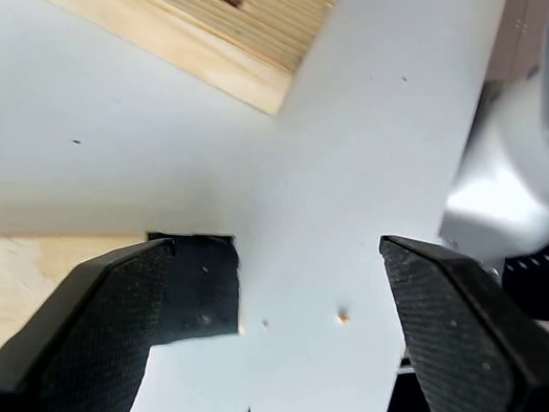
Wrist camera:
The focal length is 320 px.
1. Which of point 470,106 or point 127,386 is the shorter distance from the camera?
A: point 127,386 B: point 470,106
A
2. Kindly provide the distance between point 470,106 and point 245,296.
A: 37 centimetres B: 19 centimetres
B
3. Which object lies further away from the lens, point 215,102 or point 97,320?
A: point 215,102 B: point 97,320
A
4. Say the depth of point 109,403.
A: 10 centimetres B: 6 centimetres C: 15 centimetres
B
